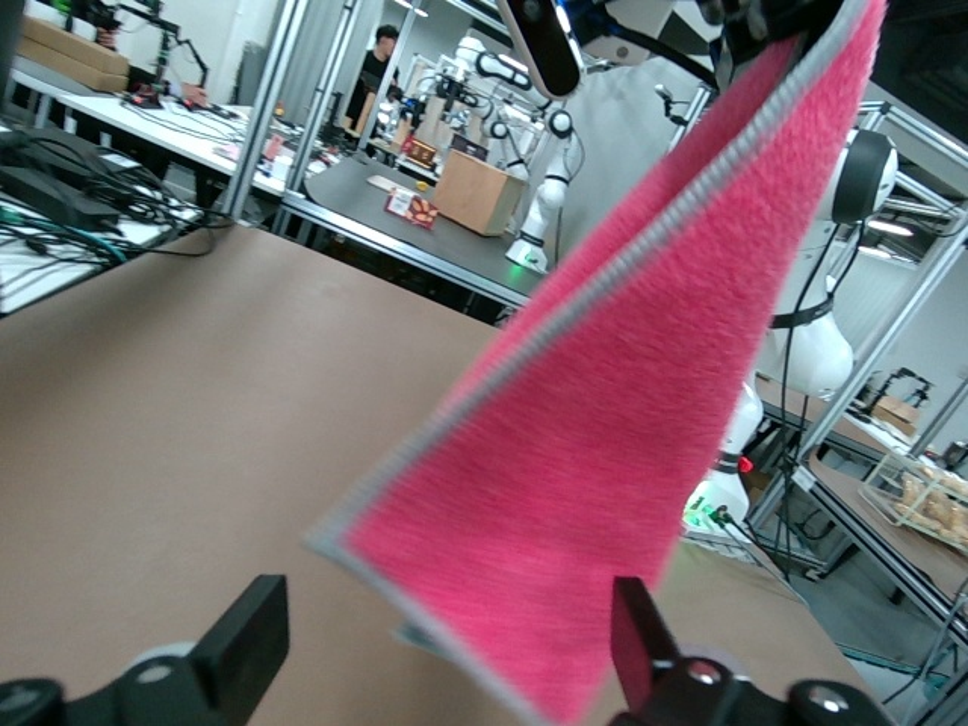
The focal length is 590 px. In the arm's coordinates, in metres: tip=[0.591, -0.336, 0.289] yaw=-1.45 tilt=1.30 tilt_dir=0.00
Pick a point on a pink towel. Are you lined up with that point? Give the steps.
Pink towel: at (546, 483)
Where the gripper would land if lowered straight down: (451, 591)
Error right in the image: about 0.012 m
Error up in the image: about 0.009 m
Image right, in the arm's axes = (cos(yaw), sin(yaw)) = (cos(-1.45), sin(-1.45)) = (0.121, -0.993)
Image up, in the arm's axes = (-sin(yaw), cos(yaw)) = (0.993, 0.121)
Move = error right * image right + error up * image up = 0.012 * (0.121, -0.993) + 0.009 * (0.993, 0.121) = (0.010, -0.011) m
New position = tip + move = (0.591, -0.336) + (0.010, -0.011) = (0.601, -0.347) m
Length of the move = sqrt(0.010^2 + (-0.011)^2) = 0.015 m
Lined up (within 0.02 m)? 0.015 < 0.02, so yes
